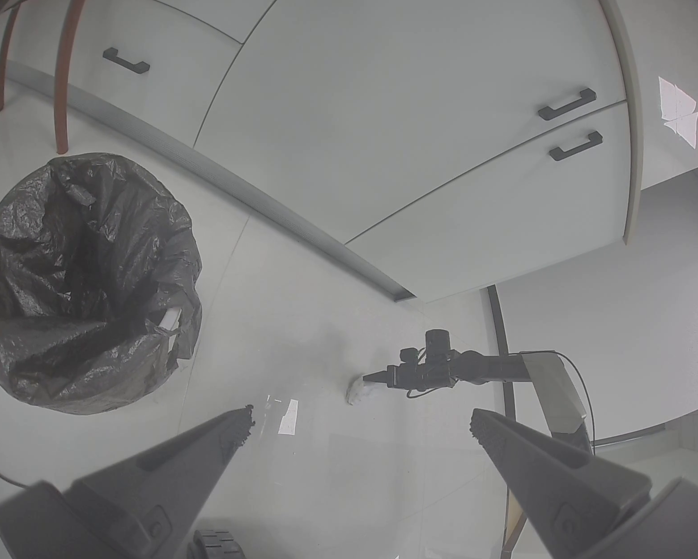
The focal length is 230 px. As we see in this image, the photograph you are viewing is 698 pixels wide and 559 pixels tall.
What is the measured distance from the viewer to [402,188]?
423 mm

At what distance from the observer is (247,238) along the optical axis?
52.3 centimetres

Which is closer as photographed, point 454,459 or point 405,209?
point 405,209

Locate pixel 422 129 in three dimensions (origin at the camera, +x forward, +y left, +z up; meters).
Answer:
(0.322, -0.112, 0.237)

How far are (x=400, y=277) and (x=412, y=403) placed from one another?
452 mm

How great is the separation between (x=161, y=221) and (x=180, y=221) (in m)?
0.02

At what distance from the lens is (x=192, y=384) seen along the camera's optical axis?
13.20 inches

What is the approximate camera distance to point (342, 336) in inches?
24.55

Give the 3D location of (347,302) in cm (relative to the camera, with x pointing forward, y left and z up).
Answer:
(68.5, 0.5, -6.8)

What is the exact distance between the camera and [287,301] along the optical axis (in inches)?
21.31

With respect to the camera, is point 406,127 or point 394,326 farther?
point 394,326

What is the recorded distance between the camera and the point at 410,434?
26.37 inches

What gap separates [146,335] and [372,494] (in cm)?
67.3

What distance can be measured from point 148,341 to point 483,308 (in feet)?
7.51

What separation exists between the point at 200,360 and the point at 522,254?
2.508 ft

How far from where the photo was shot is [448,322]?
1188 millimetres

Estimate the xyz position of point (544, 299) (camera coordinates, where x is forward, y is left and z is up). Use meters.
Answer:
(1.763, -1.848, -0.154)

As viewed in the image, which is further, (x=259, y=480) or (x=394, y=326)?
(x=394, y=326)

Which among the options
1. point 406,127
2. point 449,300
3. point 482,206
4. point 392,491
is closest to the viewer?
point 406,127

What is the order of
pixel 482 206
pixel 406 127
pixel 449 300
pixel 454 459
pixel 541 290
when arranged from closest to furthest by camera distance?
pixel 406 127
pixel 482 206
pixel 454 459
pixel 449 300
pixel 541 290

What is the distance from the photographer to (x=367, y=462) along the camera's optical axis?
51.2 cm

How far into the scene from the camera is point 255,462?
1.133 feet

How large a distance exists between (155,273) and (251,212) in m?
0.41
